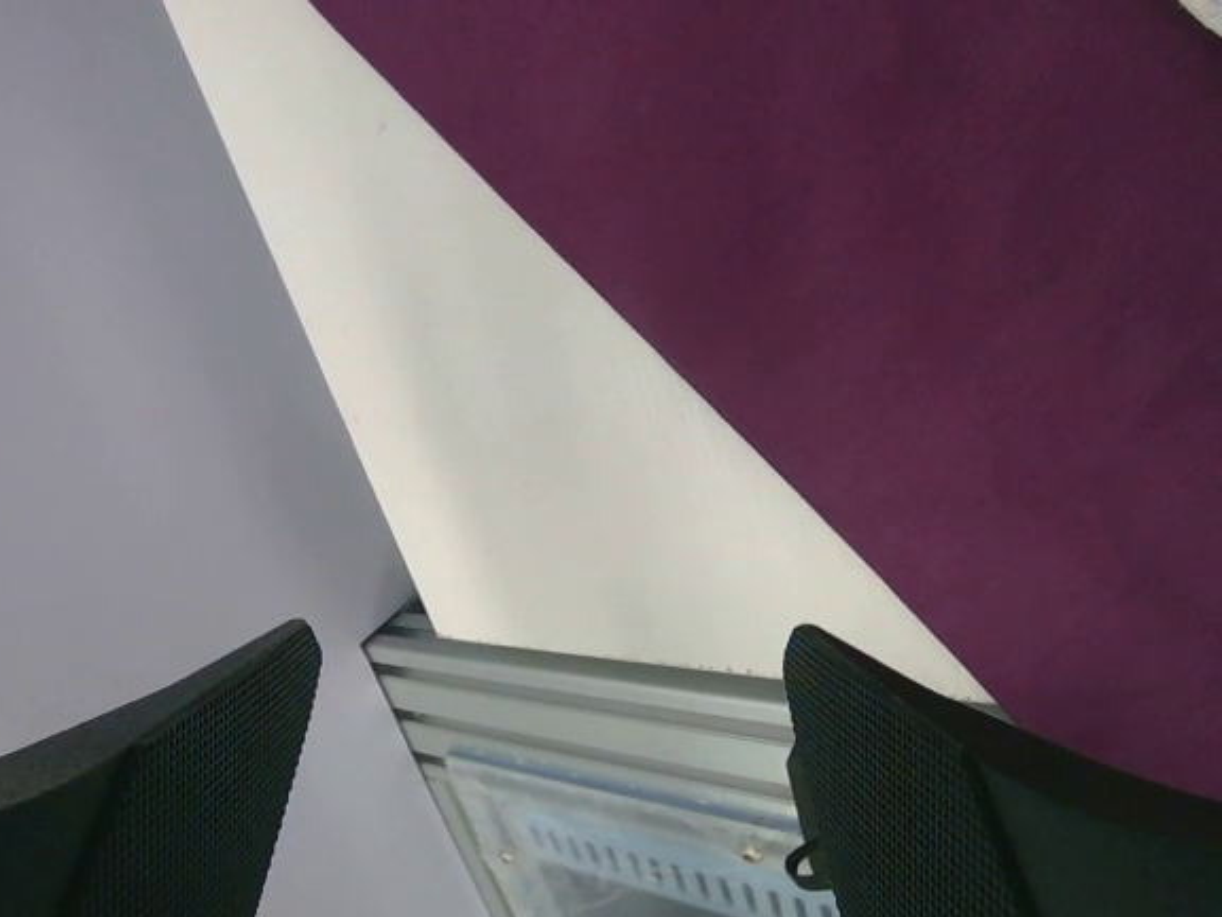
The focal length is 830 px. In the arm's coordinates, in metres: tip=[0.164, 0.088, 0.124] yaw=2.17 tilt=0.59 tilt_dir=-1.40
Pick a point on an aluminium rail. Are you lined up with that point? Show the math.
Aluminium rail: at (605, 712)
Going straight down, the gripper lands at: (766, 387)
Error right in the image ≈ -0.045 m
Error up in the image ≈ -0.161 m
Image right, in the arm's axes = (cos(yaw), sin(yaw)) = (cos(2.17), sin(2.17)) = (-0.564, 0.826)
Image up, in the arm's axes = (-sin(yaw), cos(yaw)) = (-0.826, -0.564)
Move = error right · image right + error up · image up = -0.045 · (-0.564, 0.826) + (-0.161) · (-0.826, -0.564) = (0.158, 0.054) m
New position = tip + move = (0.164, 0.088) + (0.158, 0.054) = (0.322, 0.142) m
Length of the move = √(0.158² + 0.054²) = 0.167 m
Lined up (within 0.02 m)? 0.167 ≥ 0.02, so no
